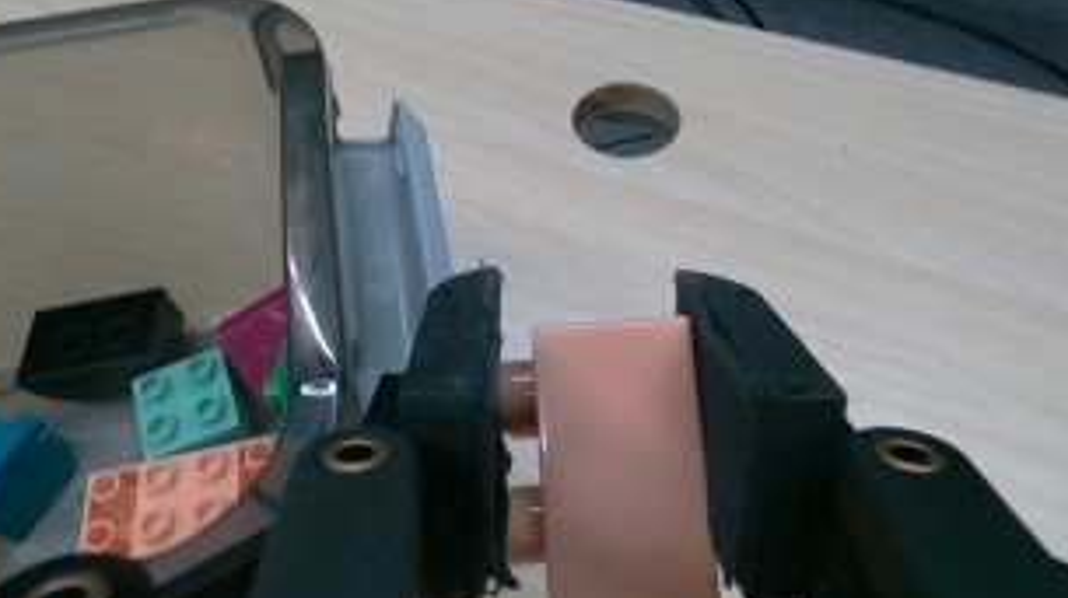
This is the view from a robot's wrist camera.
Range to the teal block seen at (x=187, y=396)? 25.3cm
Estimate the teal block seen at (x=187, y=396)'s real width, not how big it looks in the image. 3.1cm
